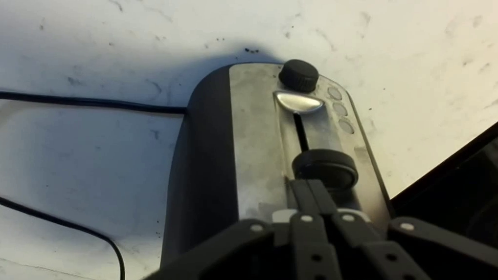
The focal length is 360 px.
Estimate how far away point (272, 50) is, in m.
0.293
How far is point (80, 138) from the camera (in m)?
0.349
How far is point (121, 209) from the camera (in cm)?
42.7
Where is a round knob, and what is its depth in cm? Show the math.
Position in the image: (300, 75)
Endpoints: (281, 70), (317, 81)
Size in pixels = √((317 − 281)² + (81 − 70)²) = 38 px
Real size ≈ 2.7 cm
Depth = focal length × real size / size in pixels = 360 × 2.7 / 38 = 25.6 cm
